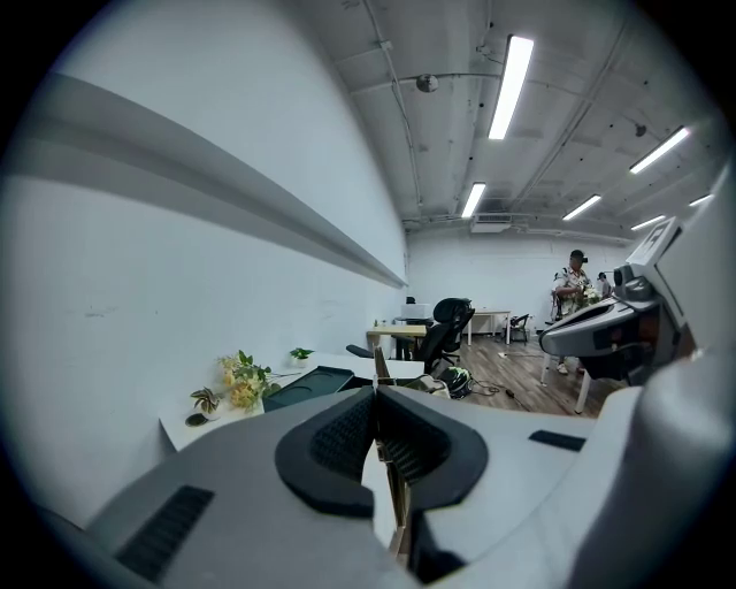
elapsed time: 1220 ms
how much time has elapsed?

1220 ms

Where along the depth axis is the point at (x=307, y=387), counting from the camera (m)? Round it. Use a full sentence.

The range from the camera to the point at (x=307, y=387) is 0.4 m.

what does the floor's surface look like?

it has a brownish wood-plank look.

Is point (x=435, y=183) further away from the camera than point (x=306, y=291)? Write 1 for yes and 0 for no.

1

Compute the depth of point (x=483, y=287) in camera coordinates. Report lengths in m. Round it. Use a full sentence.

Relative to the camera, point (x=483, y=287) sits at a depth of 3.9 m.

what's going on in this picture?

it's a fisheye view from a robot gripper in a white-walled room with tables, black office chairs, some flowers and plants, and a person standing in the background.

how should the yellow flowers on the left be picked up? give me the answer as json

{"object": "yellow flowers", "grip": "gently, low on the stems", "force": "light", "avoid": "squeezing the petals or leaves"}

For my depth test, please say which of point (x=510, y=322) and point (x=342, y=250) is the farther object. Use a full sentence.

Of point (x=510, y=322) and point (x=342, y=250), the more distant from the viewpoint is point (x=510, y=322).

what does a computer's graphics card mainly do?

renders images for the display

